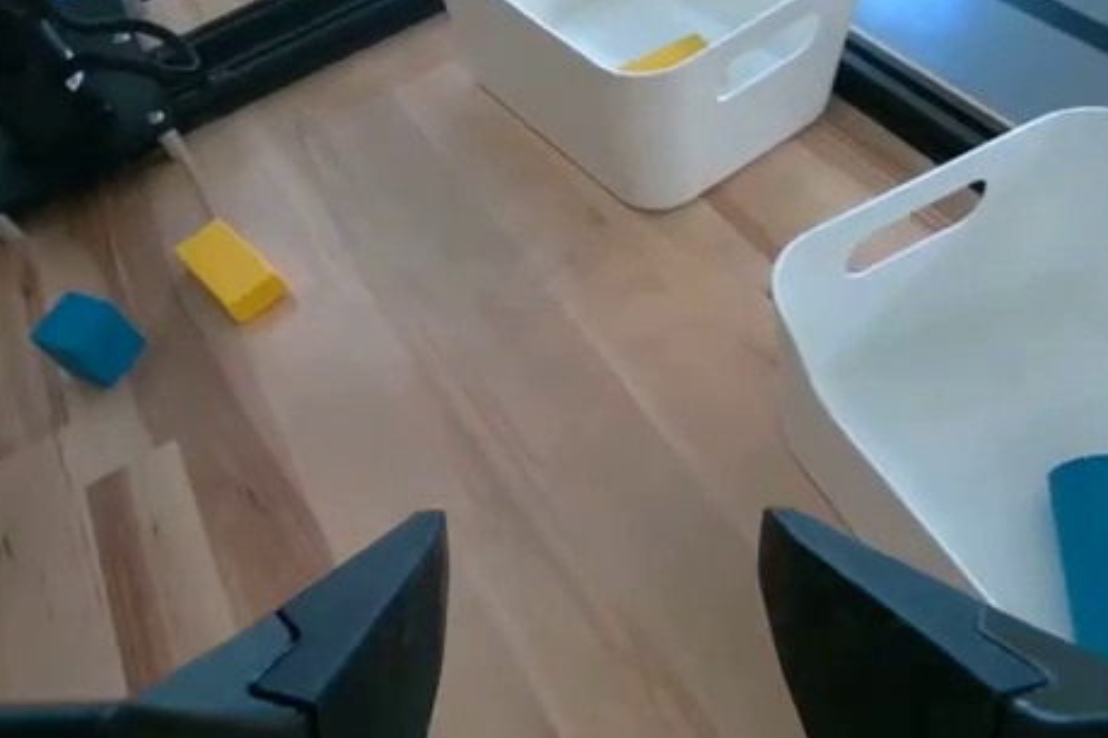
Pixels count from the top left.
Is the yellow block at pixel (225, 261) too wide for the jaws at an opening of 55 mm? (Y/N)
N.
Does the blue cube at pixel (85, 336) measure wider than 20 mm? (Y/N)
Y.
where is the blue cube at pixel (85, 336) relative to the yellow block at pixel (225, 261) in camera left/right, up/down, forward/back terms?
52 mm to the left, 40 mm down, 32 mm back.
